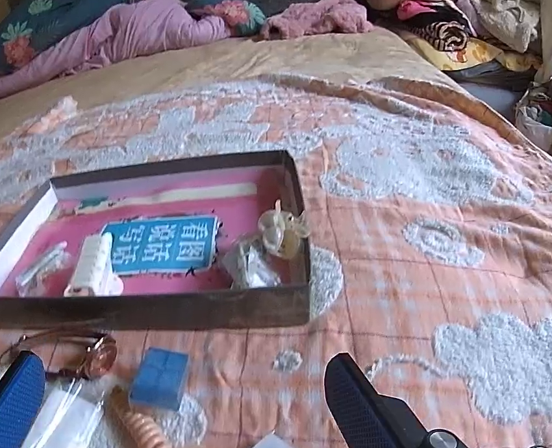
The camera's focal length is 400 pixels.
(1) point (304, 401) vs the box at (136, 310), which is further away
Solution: The box at (136, 310).
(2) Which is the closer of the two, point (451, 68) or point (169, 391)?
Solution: Point (169, 391).
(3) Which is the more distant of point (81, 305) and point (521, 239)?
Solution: Point (521, 239).
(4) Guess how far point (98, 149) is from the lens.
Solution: Approx. 59.8 centimetres.
